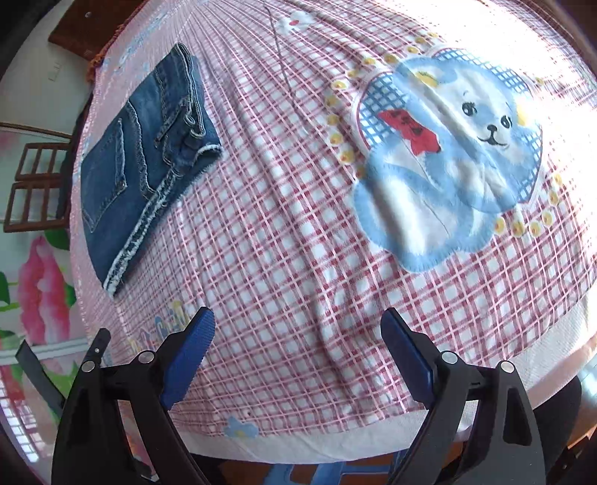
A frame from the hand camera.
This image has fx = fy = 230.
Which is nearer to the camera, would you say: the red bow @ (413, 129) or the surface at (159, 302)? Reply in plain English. Looking at the red bow @ (413, 129) and the surface at (159, 302), what sits nearer the lens is the red bow @ (413, 129).
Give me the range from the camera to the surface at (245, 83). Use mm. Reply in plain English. The z-distance from the camera to the surface at (245, 83) is 159 millimetres.
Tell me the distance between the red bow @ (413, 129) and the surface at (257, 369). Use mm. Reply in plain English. The direct distance between the red bow @ (413, 129) and the surface at (257, 369) works out to 191 millimetres.
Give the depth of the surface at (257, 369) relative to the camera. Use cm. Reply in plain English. The z-distance from the camera to the surface at (257, 369) is 15.2 centimetres.
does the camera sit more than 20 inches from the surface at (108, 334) No.
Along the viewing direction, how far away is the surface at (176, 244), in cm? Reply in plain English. Looking through the camera, the surface at (176, 244) is about 18.4 centimetres away.
